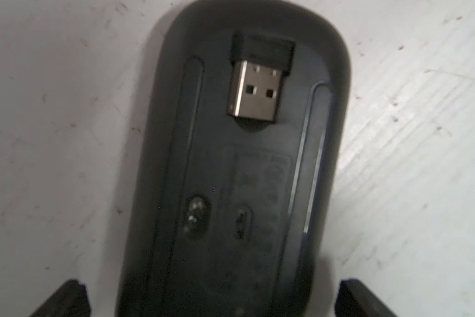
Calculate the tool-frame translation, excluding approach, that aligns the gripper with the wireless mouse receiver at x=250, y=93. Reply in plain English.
Aligning the claw with the wireless mouse receiver at x=250, y=93 in the gripper frame takes 0.009 m right and 0.059 m up.

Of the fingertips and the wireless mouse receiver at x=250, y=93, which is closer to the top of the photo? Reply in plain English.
The wireless mouse receiver at x=250, y=93 is closer to the top edge than the fingertips.

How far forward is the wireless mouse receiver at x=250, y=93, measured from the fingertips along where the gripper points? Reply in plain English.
The fingertips would draw level with the wireless mouse receiver at x=250, y=93 after a forward move of 0.009 m.

